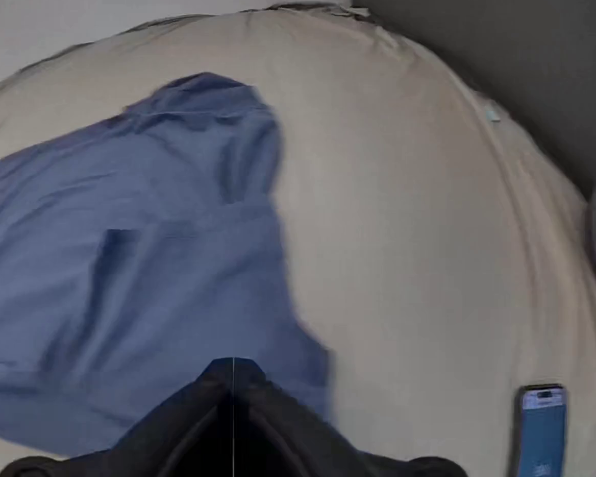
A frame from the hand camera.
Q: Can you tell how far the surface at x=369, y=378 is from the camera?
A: about 20.3 cm
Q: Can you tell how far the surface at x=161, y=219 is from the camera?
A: about 26.9 cm
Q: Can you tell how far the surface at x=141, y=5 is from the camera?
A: about 80.0 cm
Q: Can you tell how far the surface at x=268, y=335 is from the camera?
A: about 21.7 cm
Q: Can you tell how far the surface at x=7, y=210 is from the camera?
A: about 26.8 cm
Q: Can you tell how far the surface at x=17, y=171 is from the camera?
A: about 31.9 cm
